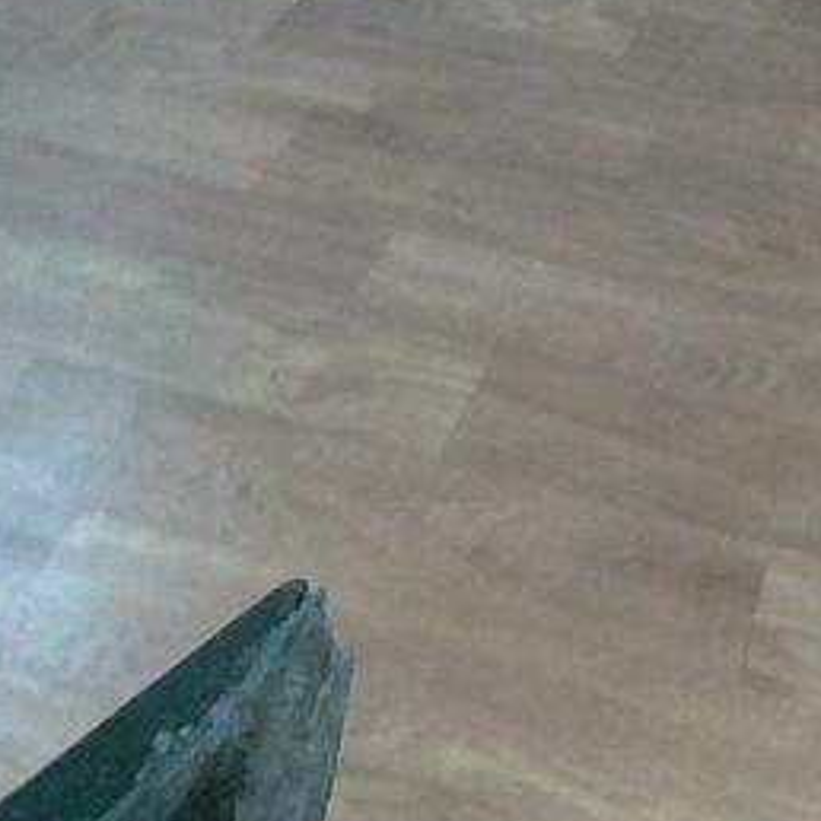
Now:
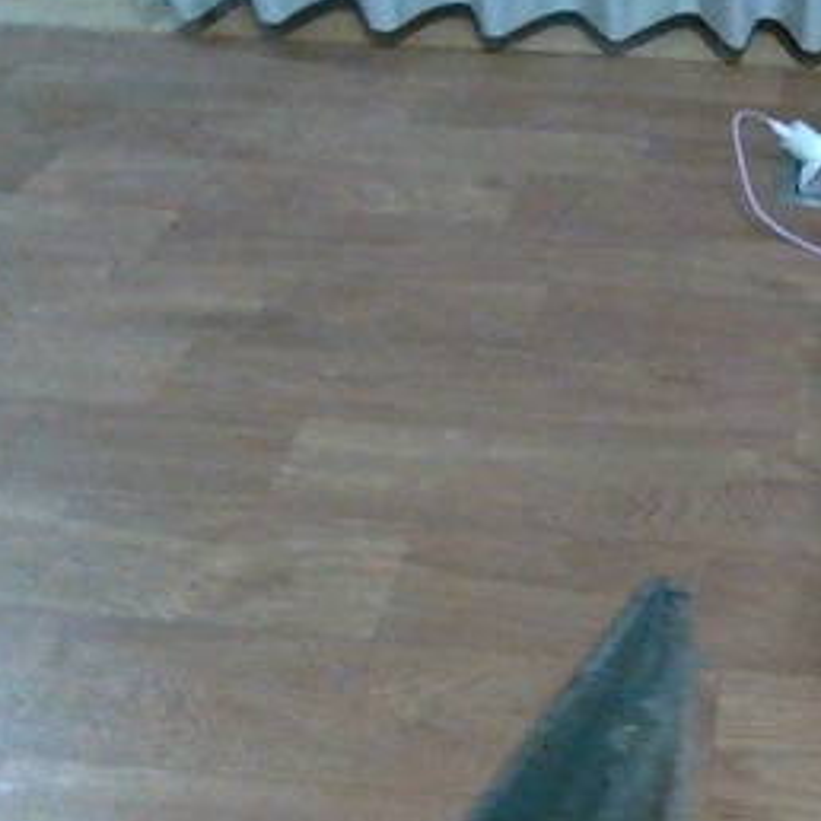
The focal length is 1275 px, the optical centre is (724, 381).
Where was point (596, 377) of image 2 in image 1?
[691, 231]
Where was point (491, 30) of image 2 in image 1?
out of view
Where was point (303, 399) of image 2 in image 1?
[399, 207]
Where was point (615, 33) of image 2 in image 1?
out of view
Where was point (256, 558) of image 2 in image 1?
[335, 359]
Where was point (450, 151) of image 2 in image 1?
out of view
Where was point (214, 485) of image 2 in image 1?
[303, 280]
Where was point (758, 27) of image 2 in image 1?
out of view
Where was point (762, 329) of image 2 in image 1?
out of view
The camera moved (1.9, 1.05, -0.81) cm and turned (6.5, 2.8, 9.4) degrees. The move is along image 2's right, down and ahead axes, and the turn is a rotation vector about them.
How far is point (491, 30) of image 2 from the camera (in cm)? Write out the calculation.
In image 1: out of view, so can't triangulate
Depth by eye: about 174.5 cm
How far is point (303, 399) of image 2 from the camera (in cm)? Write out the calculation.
In image 1: (399, 207)
Lens distortion: small
With the camera's turn undone = (399, 207) rotated by (-6.5, -2.8, -9.4) degrees = (322, 411)
Shift in x = 322 - 303 = 19 px
Pixels from centre = 322 - 724 = -402 px
Depth = (focal length * move right - pixels from centre * move ahead) / shift = (1275 * 1.9 - (-402) * (-0.81)) / 19 = (2422.5 - 325.62) / 19 = 2096.88 / 19 = 110.4 cm
